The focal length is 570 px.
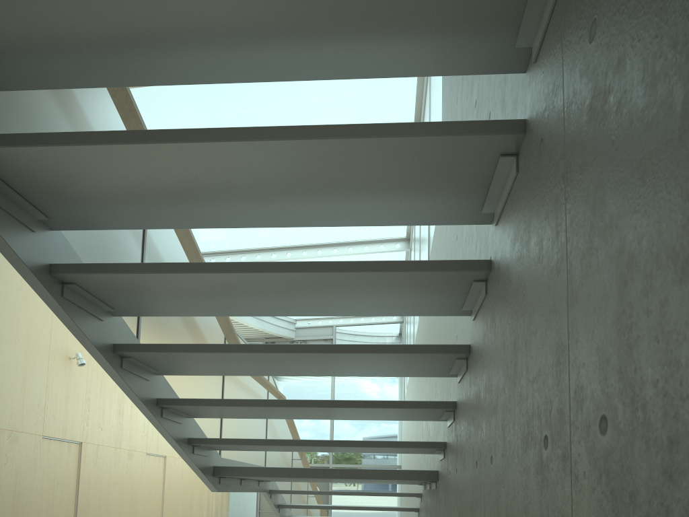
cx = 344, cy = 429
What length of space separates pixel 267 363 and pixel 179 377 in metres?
0.91

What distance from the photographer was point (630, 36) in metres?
0.79

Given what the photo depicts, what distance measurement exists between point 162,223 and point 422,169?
35.5 inches

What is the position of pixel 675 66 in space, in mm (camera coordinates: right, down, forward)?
(383, -421, 662)

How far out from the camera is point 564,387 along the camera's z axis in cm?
106

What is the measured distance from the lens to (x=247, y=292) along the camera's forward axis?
2.13 metres

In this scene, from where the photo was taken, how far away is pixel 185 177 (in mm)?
1638

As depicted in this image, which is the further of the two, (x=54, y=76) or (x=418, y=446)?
(x=418, y=446)

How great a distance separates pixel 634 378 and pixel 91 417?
8.67 meters

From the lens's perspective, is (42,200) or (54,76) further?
(42,200)

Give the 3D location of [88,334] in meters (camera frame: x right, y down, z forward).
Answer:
(-1.01, -0.37, 2.25)

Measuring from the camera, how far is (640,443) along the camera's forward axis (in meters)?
0.74

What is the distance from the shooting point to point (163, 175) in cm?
163

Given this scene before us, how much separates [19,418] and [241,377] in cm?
368

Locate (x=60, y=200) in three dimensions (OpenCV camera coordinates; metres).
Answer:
(-0.89, -0.72, 1.79)

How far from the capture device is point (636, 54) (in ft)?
2.52

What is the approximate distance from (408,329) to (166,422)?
378 inches

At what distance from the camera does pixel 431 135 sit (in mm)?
1424

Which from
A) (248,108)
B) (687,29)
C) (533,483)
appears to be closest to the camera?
(687,29)

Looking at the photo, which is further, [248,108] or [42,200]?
[248,108]

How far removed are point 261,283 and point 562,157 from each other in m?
1.17

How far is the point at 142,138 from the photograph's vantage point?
1483mm

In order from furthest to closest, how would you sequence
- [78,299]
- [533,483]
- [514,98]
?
[78,299]
[514,98]
[533,483]
